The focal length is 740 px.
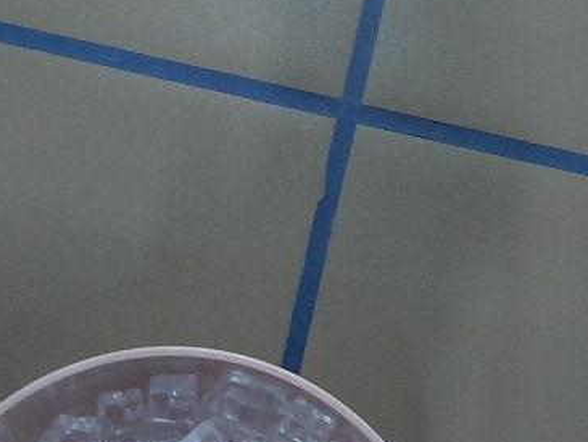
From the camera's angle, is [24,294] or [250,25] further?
[250,25]

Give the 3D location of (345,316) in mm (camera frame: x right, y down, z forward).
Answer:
(25, 47, 361)

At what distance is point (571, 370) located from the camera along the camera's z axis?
365 millimetres

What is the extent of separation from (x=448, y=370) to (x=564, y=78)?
6.12 inches

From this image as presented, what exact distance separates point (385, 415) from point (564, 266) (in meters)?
0.114

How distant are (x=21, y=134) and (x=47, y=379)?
152mm

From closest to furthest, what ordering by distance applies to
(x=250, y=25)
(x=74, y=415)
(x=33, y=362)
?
(x=74, y=415)
(x=33, y=362)
(x=250, y=25)

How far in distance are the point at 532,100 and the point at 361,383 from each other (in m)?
0.163

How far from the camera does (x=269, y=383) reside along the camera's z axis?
0.934 feet

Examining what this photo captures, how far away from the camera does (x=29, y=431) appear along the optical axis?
0.293 m

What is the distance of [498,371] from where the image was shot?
0.363 metres

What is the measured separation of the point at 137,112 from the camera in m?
0.367

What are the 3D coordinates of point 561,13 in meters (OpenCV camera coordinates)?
(0.133, -0.103, 0.386)

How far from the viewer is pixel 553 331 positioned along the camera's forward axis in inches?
14.43

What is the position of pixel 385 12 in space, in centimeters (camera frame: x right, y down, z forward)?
(4.5, -10.3, 38.1)

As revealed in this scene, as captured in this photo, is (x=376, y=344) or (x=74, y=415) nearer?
(x=74, y=415)

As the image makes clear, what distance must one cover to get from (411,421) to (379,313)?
54 mm

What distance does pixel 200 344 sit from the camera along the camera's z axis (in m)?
0.355

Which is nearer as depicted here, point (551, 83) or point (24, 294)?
point (24, 294)

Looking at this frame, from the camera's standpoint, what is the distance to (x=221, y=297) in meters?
0.359

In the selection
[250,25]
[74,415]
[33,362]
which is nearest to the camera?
[74,415]

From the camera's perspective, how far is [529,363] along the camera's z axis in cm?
36.4

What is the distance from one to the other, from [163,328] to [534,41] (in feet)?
0.759
